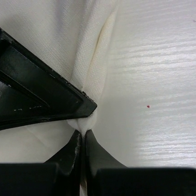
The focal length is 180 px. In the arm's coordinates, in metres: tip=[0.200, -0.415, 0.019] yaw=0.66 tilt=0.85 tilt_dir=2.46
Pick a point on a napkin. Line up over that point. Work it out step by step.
Napkin: pixel (93, 50)
Going straight down, the gripper lands at: (84, 130)
Error right in the image ~ 0.008 m
Error up in the image ~ 0.067 m
Image right, in the arm's axes = (cos(yaw), sin(yaw)) = (cos(0.66), sin(0.66)) = (0.790, 0.613)
Image up, in the arm's axes = (-sin(yaw), cos(yaw)) = (-0.613, 0.790)
Move = error right * image right + error up * image up = 0.008 * (0.790, 0.613) + 0.067 * (-0.613, 0.790) = (-0.035, 0.058) m
Goal = tip + move = (0.200, -0.415) + (-0.035, 0.058) = (0.165, -0.357) m
Length of the move = sqrt((-0.035)**2 + 0.058**2) = 0.068 m
Lined up to begin with (within 0.02 m)? 0.068 >= 0.02, so no
